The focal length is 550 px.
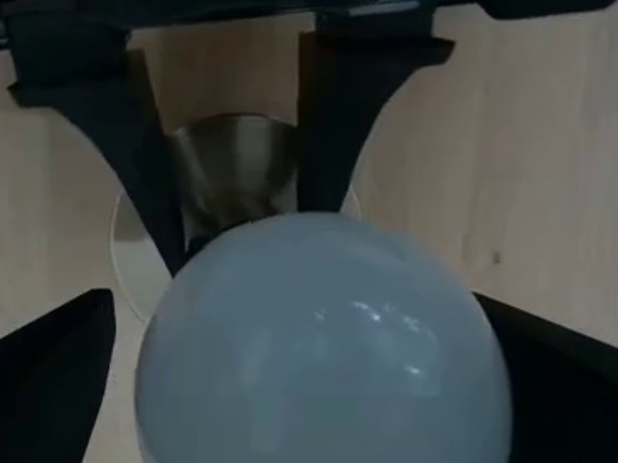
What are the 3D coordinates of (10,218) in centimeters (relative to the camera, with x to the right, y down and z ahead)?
(-11.8, -0.5, 20.0)

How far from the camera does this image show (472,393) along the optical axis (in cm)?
8.3

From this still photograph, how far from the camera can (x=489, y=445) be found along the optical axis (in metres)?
0.085

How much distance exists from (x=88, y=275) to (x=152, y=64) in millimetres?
88

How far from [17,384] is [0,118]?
0.537 feet

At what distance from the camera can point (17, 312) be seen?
0.208m

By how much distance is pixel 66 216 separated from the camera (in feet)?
0.673

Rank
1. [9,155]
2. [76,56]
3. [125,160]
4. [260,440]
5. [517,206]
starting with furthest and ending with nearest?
[517,206], [9,155], [125,160], [76,56], [260,440]

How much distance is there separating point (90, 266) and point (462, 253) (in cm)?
15.7

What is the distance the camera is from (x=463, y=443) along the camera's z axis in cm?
8.1

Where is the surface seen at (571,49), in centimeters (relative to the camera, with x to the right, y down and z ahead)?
(10.6, -7.5, 23.8)

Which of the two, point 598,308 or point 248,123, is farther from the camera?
point 598,308

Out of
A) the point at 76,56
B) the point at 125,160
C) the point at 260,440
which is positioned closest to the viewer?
the point at 260,440

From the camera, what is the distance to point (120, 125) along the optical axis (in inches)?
5.29

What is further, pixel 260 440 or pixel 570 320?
pixel 570 320

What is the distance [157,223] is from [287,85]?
0.285ft

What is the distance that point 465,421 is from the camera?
0.082 meters

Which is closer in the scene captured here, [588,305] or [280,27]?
[280,27]

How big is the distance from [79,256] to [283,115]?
100mm

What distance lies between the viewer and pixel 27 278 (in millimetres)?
206

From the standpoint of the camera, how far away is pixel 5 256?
20.3cm

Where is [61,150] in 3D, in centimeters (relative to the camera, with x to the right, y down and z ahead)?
(-9.6, -3.1, 20.0)

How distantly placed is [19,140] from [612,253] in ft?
0.839
